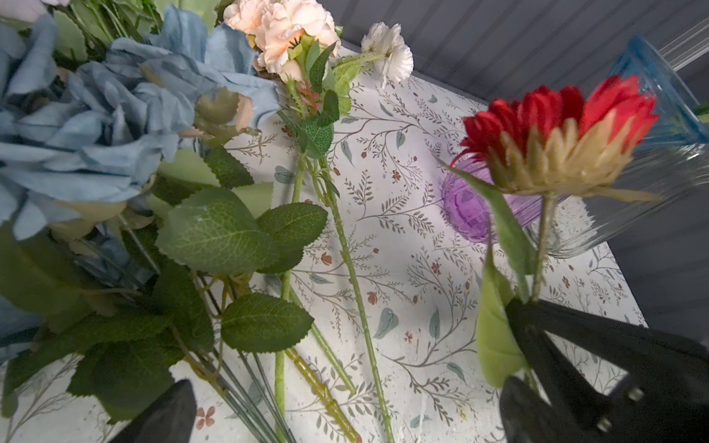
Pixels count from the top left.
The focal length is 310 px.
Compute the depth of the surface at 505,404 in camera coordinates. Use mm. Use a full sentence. Relative to the camera, the surface at 505,404 sits at a depth of 93 millimetres.
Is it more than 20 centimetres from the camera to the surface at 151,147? no
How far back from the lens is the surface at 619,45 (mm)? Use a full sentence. In this image, the depth of the surface at 619,45 is roughly 572 millimetres.
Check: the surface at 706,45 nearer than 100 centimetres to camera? yes
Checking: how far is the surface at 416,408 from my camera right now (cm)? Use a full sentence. In camera coordinates, the surface at 416,408 has a depth of 27.0 centimetres.
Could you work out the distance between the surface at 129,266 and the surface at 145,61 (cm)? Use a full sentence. Measured in 3D, the distance from the surface at 129,266 to the surface at 145,61 is 9.3 centimetres.
